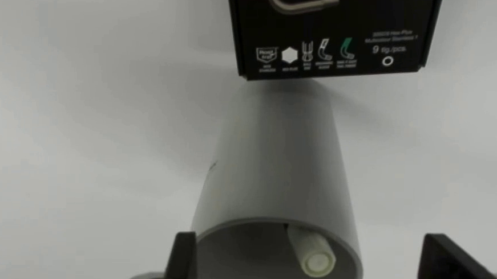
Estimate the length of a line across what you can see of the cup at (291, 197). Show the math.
Physical span ≈ 7.4 cm
Opposite edges: (196, 208), (349, 191)
Span in pixels = √((349 - 196)² + (208 - 191)²) = 154 px
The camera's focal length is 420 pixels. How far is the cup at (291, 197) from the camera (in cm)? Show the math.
Depth = focal length × physical span / span in pixels = 420 × 7.4 / 154 = 20.2 cm
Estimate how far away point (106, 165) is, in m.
0.333
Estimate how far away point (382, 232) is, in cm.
35.9
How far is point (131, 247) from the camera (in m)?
0.416
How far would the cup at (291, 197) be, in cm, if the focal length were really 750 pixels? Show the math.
Depth = focal length × physical span / span in pixels = 750 × 7.4 / 154 = 36.0 cm
